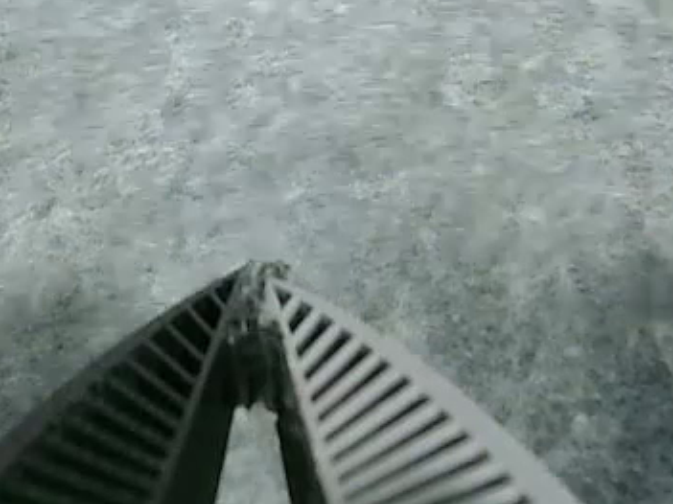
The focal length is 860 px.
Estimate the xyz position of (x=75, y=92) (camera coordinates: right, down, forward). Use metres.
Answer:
(-0.070, -0.043, 0.227)

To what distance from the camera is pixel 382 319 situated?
19.4cm

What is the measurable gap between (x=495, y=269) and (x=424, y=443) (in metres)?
0.107

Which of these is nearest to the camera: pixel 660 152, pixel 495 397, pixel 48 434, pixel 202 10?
pixel 48 434

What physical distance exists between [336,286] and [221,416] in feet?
0.269

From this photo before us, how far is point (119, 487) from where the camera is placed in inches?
3.64

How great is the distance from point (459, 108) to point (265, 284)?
107 mm

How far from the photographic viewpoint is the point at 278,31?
23.3 centimetres

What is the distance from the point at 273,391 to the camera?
0.124 metres

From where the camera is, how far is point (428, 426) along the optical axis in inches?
3.85

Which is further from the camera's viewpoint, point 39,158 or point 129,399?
point 39,158

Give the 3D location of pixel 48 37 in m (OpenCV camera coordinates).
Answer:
(-0.081, -0.061, 0.237)

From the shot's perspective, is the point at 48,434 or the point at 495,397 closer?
the point at 48,434

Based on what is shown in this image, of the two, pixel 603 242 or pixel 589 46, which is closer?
pixel 603 242

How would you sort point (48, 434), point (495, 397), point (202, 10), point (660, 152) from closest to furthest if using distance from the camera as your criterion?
point (48, 434) < point (495, 397) < point (660, 152) < point (202, 10)

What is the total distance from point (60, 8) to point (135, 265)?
8.9 centimetres

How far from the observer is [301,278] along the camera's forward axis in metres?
0.199

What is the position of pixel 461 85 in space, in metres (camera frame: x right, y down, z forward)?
(0.032, -0.043, 0.221)

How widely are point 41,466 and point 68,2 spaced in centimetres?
18.4

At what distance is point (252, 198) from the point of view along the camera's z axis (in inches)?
8.24

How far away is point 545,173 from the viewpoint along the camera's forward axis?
8.20 inches

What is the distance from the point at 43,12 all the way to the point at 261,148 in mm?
83

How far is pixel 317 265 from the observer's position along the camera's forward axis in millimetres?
200
